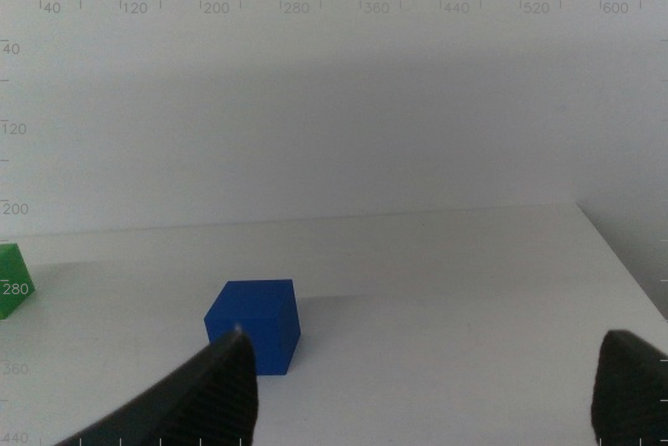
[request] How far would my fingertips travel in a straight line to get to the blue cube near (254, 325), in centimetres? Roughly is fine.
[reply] 29 centimeters.
